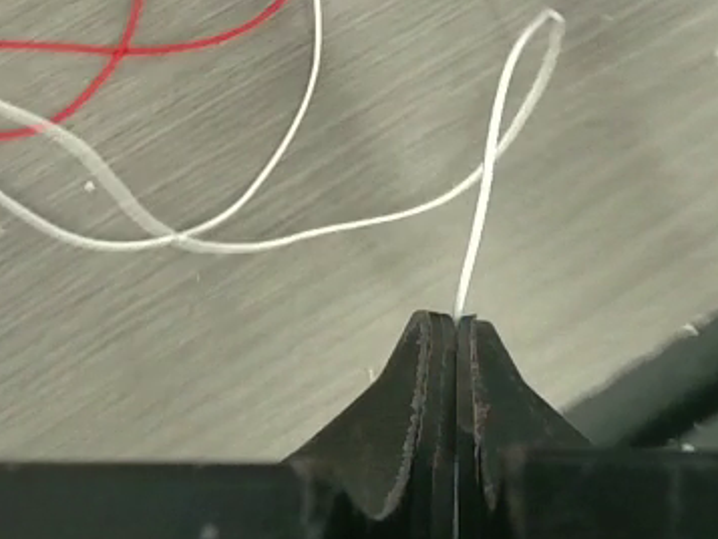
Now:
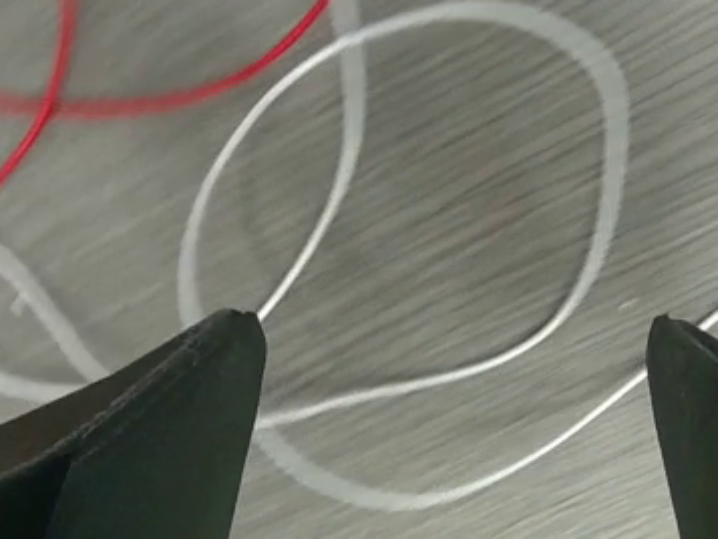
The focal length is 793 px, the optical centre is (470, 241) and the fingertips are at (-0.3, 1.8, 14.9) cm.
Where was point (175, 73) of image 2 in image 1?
[203, 27]
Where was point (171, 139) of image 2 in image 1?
[197, 71]
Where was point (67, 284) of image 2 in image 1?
[125, 169]
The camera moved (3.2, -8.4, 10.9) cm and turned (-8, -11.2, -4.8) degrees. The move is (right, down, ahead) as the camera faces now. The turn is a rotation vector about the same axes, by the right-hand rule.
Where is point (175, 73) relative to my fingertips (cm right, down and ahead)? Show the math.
Match in image 1: (203, 27)
Lens distortion: small
Without the rotation = (203, 27) rotated by (8, 11.2, 4.8) degrees = (381, -101)
Parallax in x = 381 − 175 = 206 px
Pixels from centre = 381 − 470 = -89 px
Depth = (focal length × move right − pixels from centre × move ahead) / parallax = (793 × 3.2 − (-89) × 10.9) / 206 = (2537.6 − (-970.1)) / 206 = 3507.7 / 206 = 17.0 cm
Right of the camera = (x − centre x) × depth / focal length = (175 − 470) × 17.0 / 793 = -6.3 cm
Down from the camera = (y − centre y) × depth / focal length = (73 − 241) × 17.0 / 793 = -3.6 cm
From the fingertips = (right, down, depth) − fingertips = (-6.3, -3.6, 17.0) − (-0.3, 1.8, 14.9) = (-6.0, -5.4, 2.1) cm
Between the fingers? no
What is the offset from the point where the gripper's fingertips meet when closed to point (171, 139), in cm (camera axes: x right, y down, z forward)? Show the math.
Match in image 1: (197, 71)
Lens distortion: small
Without the rotation = (197, 71) rotated by (8, 11.2, 4.8) degrees = (373, -55)
Parallax in x = 373 − 171 = 202 px
Pixels from centre = 373 − 470 = -97 px
Depth = (focal length × move right − pixels from centre × move ahead) / parallax = (793 × 3.2 − (-97) × 10.9) / 202 = (2537.6 − (-1057.3)) / 202 = 3594.9 / 202 = 17.8 cm
Right of the camera = (x − centre x) × depth / focal length = (171 − 470) × 17.8 / 793 = -6.7 cm
Down from the camera = (y − centre y) × depth / focal length = (139 − 241) × 17.8 / 793 = -2.3 cm
From the fingertips = (right, down, depth) − fingertips = (-6.7, -2.3, 17.8) − (-0.3, 1.8, 14.9) = (-6.4, -4.1, 2.9) cm
Between the fingers? no
